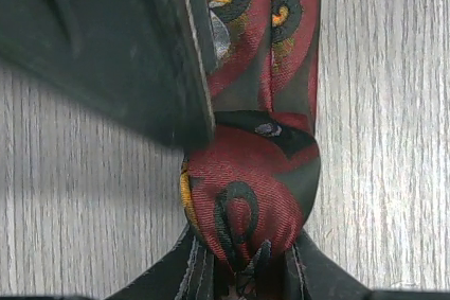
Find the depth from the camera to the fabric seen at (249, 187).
The depth is 4.3 in.
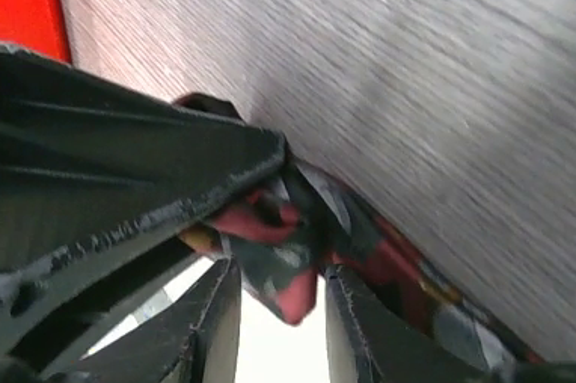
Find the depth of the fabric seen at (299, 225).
The depth is 5.9 in.
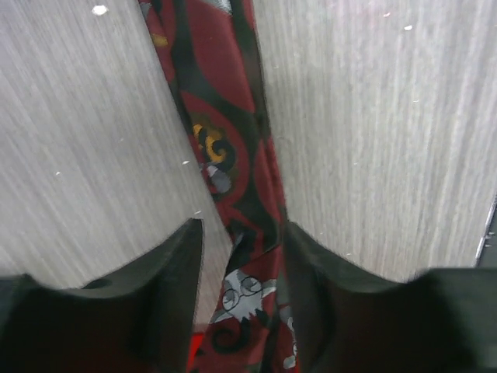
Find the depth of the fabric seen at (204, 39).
The depth is 4.9 in.
